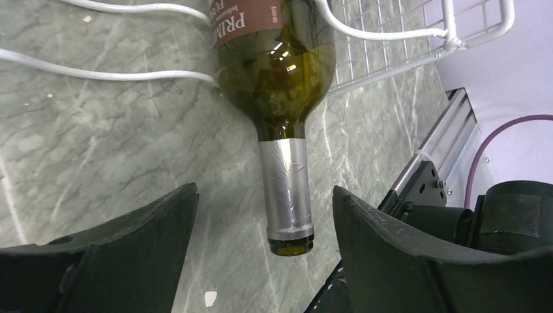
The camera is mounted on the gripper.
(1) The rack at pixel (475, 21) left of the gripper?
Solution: nope
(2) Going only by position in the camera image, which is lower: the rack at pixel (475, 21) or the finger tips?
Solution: The finger tips are lower in the camera image.
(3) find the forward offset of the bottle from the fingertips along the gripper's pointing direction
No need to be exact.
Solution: Around 0.06 m forward.
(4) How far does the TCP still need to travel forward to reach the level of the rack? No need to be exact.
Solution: 0.32 m.
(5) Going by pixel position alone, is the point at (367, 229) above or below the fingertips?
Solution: In the picture, the point at (367, 229) is below the fingertips.
